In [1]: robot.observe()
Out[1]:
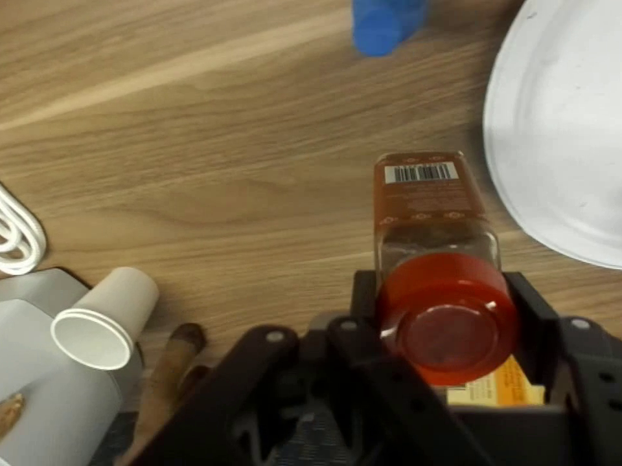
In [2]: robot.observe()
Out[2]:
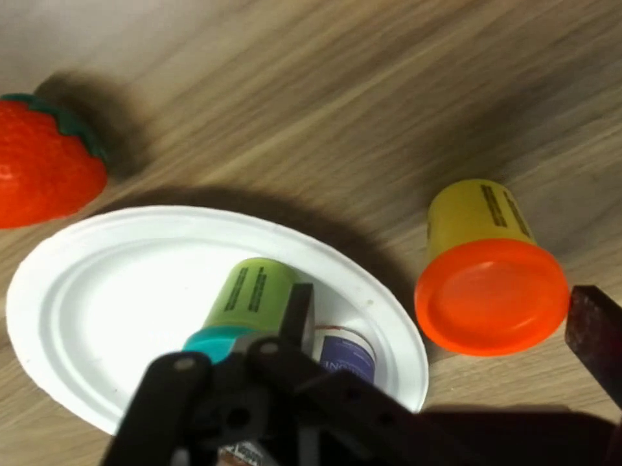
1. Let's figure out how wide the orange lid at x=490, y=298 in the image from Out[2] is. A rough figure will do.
2 inches
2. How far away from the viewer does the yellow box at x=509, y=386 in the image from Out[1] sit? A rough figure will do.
13 inches.
